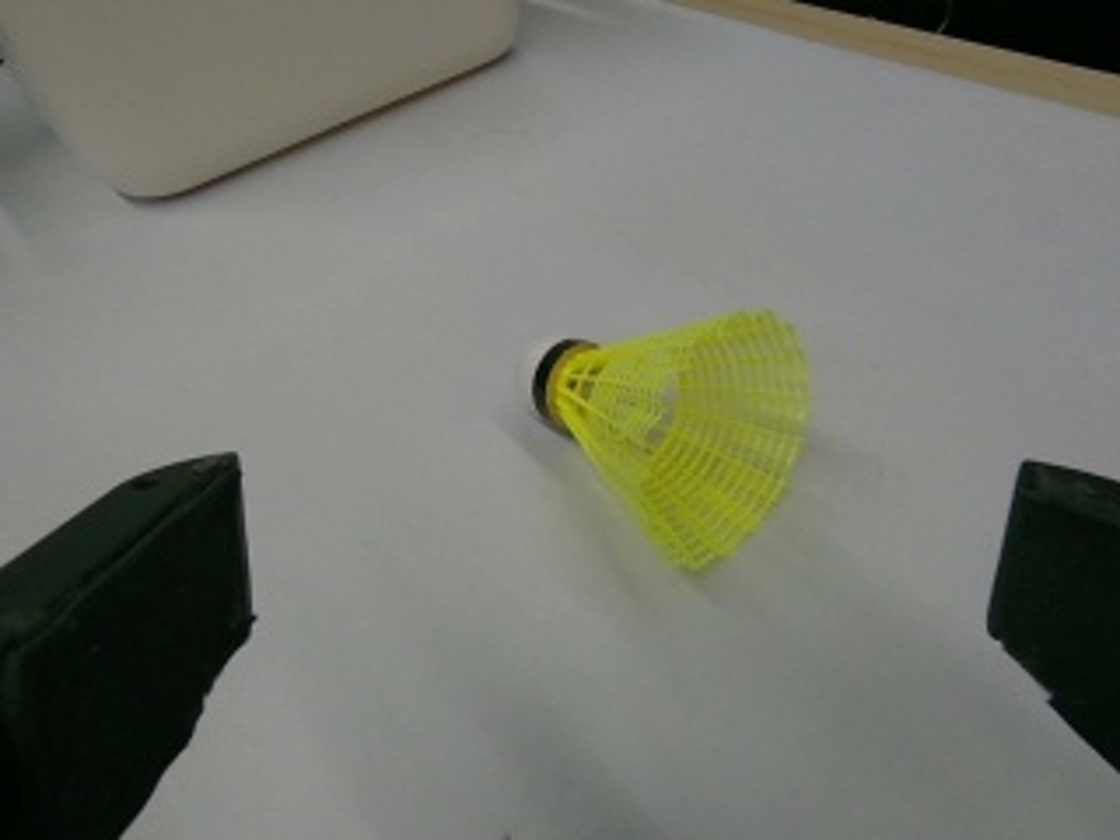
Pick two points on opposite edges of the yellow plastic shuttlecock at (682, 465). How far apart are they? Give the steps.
Actual size ≈ 5.9 cm
Edges: (662, 335), (699, 567)
Apparent size = √((699 - 662)² + (567 - 335)²) = 235 px
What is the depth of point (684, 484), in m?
0.210
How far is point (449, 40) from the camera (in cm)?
40.0
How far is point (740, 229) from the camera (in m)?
0.294
